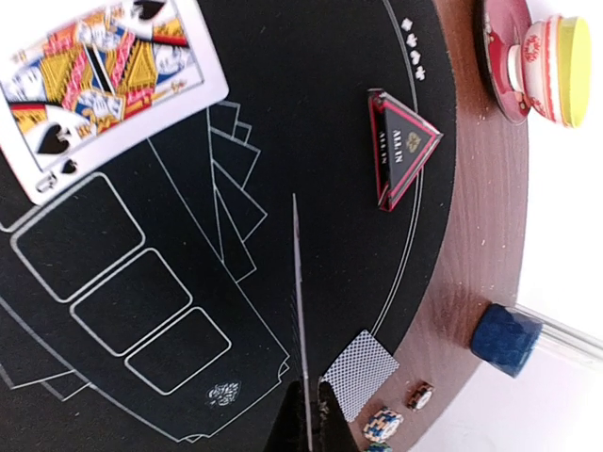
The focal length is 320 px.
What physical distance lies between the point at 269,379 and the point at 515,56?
0.344 meters

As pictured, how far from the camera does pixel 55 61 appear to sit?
75mm

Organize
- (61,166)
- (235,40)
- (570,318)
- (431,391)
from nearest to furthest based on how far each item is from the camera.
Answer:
1. (61,166)
2. (235,40)
3. (431,391)
4. (570,318)

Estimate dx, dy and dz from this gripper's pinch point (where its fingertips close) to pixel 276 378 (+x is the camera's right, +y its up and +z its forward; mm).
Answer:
(-19, -38, 84)

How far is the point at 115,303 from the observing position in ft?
0.364

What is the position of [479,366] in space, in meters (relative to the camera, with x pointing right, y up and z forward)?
(0.341, -0.282, 0.524)

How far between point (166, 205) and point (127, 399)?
0.322 ft

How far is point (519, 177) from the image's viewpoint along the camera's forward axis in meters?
0.346

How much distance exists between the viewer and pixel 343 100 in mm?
150

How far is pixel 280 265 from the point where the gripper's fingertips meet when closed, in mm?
73

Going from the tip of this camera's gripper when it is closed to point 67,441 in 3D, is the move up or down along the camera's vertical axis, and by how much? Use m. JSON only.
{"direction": "down", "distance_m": 0.057}

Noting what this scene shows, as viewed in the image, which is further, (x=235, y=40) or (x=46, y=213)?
(x=235, y=40)

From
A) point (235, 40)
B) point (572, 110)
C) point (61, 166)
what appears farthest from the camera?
point (572, 110)

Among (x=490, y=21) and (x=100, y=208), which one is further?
(x=490, y=21)

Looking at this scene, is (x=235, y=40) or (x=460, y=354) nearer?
(x=235, y=40)

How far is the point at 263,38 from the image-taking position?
0.117 meters

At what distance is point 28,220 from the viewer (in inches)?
3.29

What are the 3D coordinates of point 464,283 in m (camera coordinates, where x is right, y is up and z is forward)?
(0.171, -0.065, 0.312)

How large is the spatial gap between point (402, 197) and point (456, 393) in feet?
1.453

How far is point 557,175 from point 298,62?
0.429 metres

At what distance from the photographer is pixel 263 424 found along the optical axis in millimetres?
182

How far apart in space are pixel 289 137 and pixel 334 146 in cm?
2.7

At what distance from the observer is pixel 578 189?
33.9cm

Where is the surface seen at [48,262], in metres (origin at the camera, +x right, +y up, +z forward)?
(-0.095, -0.014, 0.091)

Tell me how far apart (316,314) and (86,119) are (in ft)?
0.495

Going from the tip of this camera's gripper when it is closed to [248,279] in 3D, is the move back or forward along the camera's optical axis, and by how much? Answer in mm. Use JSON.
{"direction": "forward", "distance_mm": 54}

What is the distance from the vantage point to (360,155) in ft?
0.546
